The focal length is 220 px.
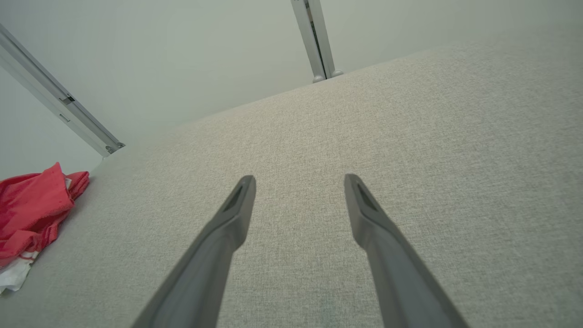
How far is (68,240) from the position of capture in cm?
34.1

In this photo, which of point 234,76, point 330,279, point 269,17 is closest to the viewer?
point 330,279

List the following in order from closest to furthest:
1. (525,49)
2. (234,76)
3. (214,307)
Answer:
(214,307)
(525,49)
(234,76)

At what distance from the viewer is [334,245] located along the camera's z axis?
0.189 m

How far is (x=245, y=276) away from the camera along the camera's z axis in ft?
0.652

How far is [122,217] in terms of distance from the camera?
1.066 feet

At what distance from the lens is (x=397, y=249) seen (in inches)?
2.76

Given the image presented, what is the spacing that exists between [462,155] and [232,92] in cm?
78.0

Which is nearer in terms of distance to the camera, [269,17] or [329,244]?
[329,244]

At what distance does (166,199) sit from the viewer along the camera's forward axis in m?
0.313

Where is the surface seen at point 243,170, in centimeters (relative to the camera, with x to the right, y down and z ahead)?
(-6.3, 1.0, 29.6)

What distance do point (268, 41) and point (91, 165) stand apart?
84.2cm

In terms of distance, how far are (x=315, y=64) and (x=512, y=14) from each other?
57.4 cm

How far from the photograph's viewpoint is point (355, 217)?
9.0 cm

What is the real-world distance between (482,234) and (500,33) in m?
0.379

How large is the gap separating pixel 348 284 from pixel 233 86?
79.2cm

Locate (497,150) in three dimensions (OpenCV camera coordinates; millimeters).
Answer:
(184, -11, 195)

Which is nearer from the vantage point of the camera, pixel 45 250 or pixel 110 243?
pixel 110 243

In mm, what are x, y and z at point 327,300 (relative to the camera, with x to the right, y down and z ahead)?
(27, 103, 166)

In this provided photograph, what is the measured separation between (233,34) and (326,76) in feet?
1.090

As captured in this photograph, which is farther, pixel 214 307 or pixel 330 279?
pixel 330 279

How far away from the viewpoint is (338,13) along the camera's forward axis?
0.641 metres

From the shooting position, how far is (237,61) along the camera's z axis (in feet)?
2.487
